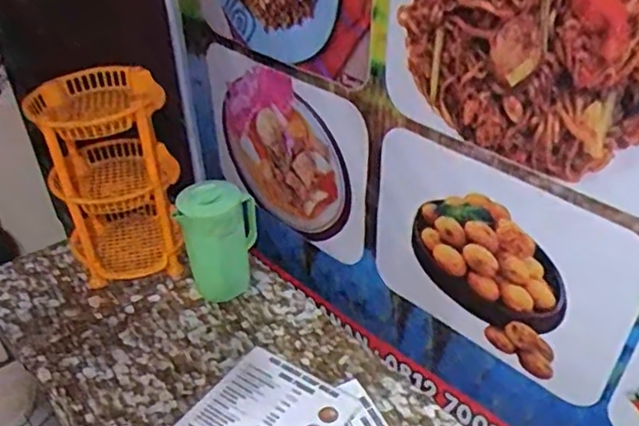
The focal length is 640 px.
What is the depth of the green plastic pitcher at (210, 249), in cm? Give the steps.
Endpoints: (206, 180), (240, 295)
Real span ≈ 21.4 cm
Span in pixels = √((240 − 206)² + (295 − 180)²) = 120 px
Distance from the camera = focal length × real span ÷ span in pixels = 640 × 21.4 ÷ 120 = 114.1 cm
